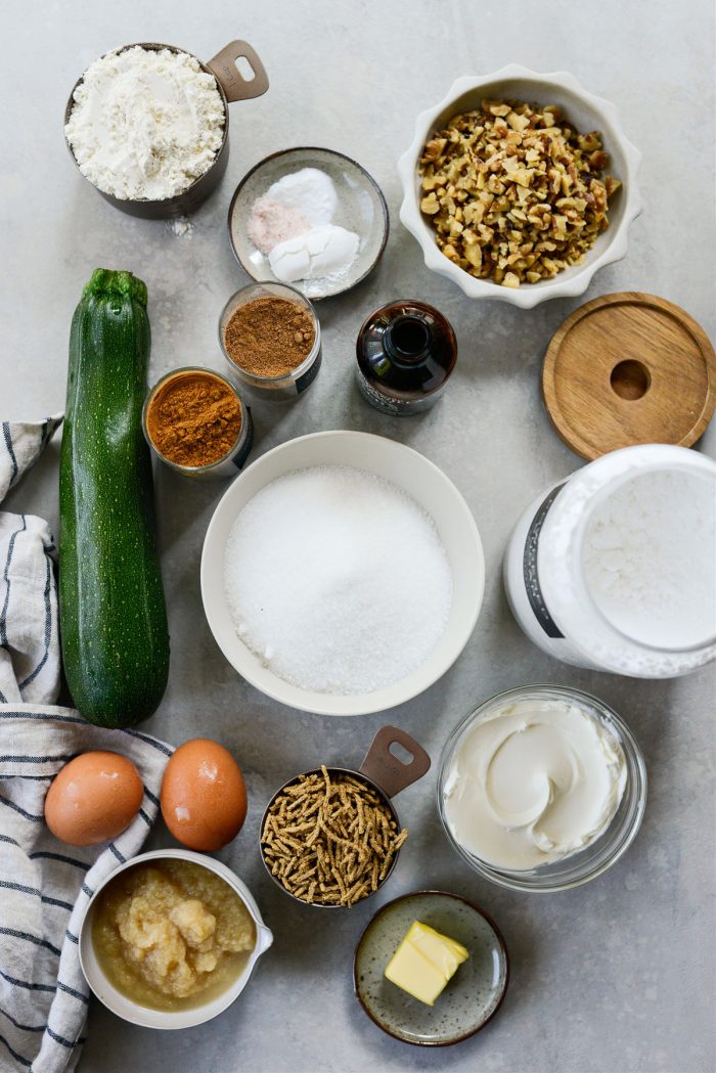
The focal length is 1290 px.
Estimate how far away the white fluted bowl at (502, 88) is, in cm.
64.6
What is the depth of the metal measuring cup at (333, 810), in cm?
63.7
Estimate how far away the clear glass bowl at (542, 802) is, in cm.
64.7
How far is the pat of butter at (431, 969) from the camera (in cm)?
63.5
